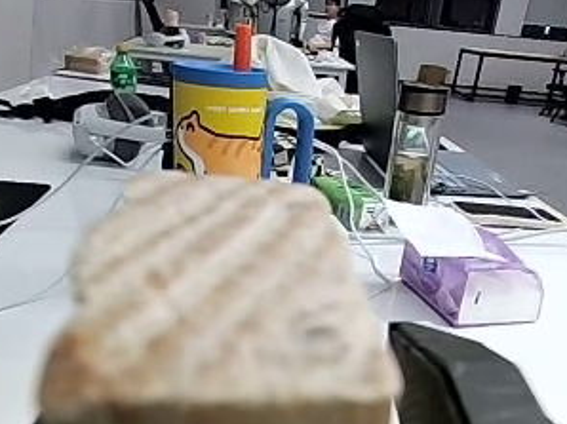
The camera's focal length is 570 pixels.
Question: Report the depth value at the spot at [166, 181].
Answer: 86 mm.

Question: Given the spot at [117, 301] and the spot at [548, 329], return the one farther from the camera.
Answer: The spot at [548, 329].

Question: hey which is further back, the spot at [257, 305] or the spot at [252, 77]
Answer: The spot at [252, 77].

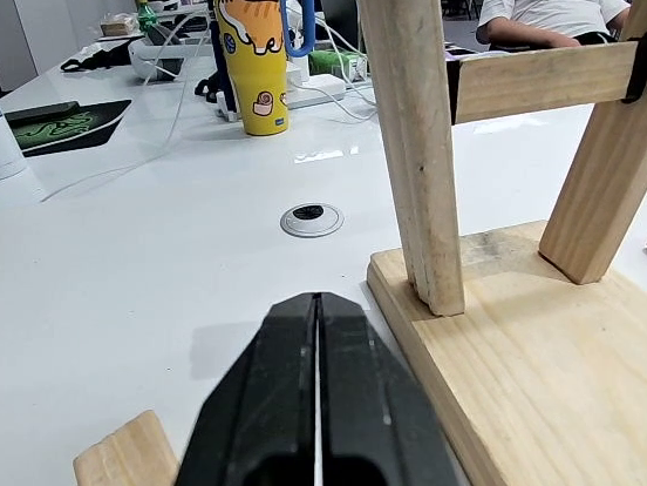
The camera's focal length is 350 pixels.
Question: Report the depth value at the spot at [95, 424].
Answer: 172 mm.

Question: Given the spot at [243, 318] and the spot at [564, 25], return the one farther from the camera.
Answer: The spot at [564, 25].

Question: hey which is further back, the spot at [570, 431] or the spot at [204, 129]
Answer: The spot at [204, 129].

